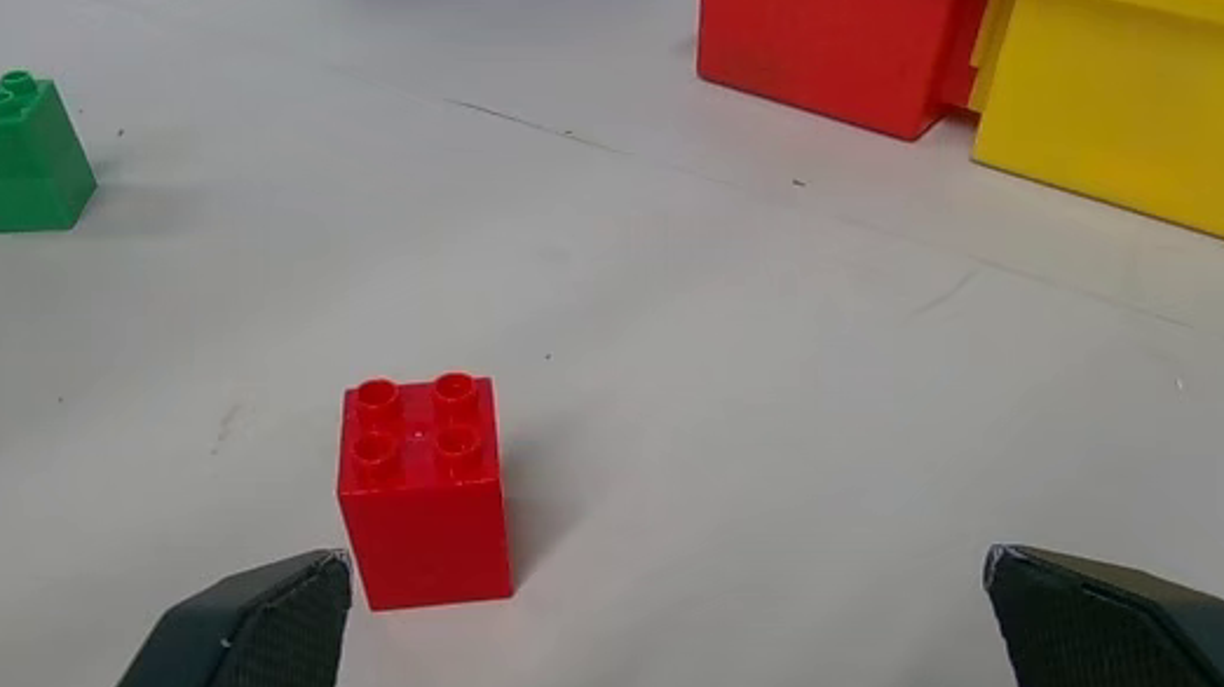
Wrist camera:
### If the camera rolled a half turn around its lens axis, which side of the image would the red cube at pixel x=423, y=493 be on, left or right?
right

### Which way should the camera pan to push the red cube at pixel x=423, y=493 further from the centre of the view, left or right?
right

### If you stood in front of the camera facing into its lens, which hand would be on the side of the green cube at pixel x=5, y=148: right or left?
right

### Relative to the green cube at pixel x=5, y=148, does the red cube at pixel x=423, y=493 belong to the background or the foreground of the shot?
the foreground

